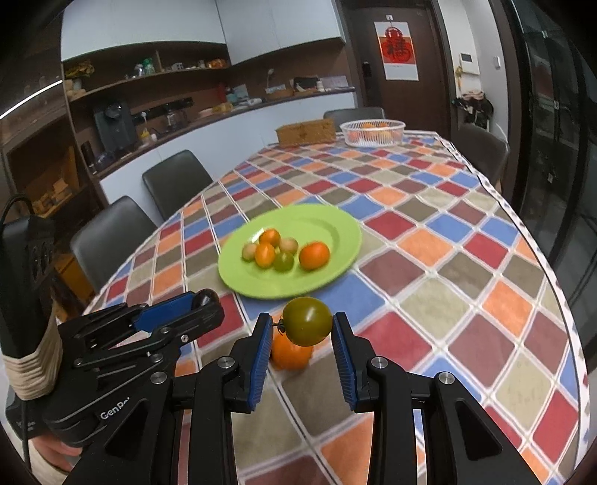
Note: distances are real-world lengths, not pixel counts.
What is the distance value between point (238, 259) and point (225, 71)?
7.830 ft

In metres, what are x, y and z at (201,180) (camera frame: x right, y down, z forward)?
(-0.567, -0.435, 1.158)

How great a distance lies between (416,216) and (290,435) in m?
0.372

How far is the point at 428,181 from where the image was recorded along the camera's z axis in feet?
1.515

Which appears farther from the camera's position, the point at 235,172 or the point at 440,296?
the point at 235,172

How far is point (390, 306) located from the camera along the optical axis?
0.792ft

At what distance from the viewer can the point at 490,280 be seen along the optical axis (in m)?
0.226

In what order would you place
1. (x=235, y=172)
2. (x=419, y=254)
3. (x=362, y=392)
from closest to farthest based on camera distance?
(x=362, y=392) → (x=419, y=254) → (x=235, y=172)

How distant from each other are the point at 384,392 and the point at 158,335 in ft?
0.362

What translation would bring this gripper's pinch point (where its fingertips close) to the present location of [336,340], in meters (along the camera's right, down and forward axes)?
(0.015, 0.003, -0.025)

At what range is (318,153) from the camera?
77.7 centimetres

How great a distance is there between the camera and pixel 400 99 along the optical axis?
5.669 ft

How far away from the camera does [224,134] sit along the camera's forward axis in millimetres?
1455

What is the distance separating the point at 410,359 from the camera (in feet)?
0.619

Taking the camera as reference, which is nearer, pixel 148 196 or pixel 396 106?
pixel 148 196

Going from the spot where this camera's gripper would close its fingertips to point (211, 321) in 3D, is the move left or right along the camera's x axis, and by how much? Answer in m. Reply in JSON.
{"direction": "left", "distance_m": 0.062}

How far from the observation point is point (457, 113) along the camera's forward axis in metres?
1.460

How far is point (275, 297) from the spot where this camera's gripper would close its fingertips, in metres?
0.138

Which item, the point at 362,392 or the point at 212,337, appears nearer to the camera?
the point at 362,392

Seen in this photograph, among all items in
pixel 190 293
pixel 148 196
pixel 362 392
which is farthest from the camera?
pixel 148 196

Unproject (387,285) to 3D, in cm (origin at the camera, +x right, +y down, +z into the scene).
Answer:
(10.4, 3.4, 26.6)

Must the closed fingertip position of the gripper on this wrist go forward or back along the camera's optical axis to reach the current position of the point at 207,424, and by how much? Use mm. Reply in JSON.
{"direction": "back", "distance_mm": 81}

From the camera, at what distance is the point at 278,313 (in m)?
0.266

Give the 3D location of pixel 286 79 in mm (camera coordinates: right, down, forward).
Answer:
(-155, -1721, 1742)

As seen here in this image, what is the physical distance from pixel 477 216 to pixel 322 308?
39.1cm

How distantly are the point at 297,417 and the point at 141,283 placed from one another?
0.393 meters

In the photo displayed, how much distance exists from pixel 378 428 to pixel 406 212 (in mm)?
391
